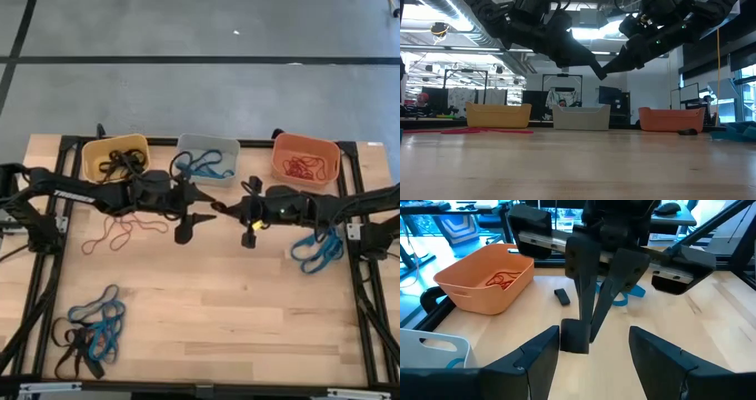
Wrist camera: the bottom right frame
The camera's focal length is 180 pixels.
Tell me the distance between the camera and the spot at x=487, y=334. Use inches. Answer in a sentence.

Looking through the camera, the spot at x=487, y=334 is about 13.1 inches away.

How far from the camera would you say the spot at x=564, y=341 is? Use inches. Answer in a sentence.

The camera is separated from the spot at x=564, y=341 by 4.2 inches.

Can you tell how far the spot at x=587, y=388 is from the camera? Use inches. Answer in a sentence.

Measured from the camera, the spot at x=587, y=388 is 9.9 inches away.

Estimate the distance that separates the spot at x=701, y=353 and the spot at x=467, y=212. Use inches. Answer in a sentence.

Measured point to point, the spot at x=701, y=353 and the spot at x=467, y=212 are 74.1 inches apart.

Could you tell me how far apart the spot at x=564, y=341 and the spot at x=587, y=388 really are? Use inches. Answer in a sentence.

Going straight from the spot at x=564, y=341 to the spot at x=587, y=388 covers 6.9 inches.

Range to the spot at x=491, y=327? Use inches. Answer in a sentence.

The range from the camera to the spot at x=491, y=327 is 13.6 inches.

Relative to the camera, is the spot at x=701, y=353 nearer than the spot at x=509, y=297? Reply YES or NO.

YES.

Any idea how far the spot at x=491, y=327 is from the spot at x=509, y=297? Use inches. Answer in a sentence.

distance from the spot at x=491, y=327 to the spot at x=509, y=297 is roughly 2.8 inches

